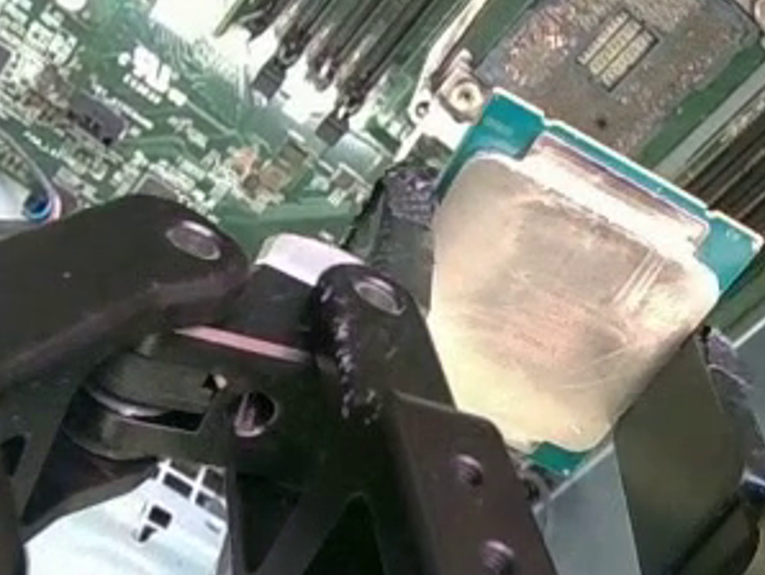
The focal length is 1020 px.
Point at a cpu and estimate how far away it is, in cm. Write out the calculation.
Location: (573, 286)
Edges: (433, 215), (664, 359)
Apparent span = √((664 − 433)² + (359 − 215)²) = 272 px
Real span ≈ 4.1 cm
Distance = focal length × real span ÷ apparent span = 1020 × 4.1 ÷ 272 = 15.4 cm
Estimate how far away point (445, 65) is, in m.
0.274
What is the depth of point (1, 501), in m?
0.066
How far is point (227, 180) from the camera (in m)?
0.299
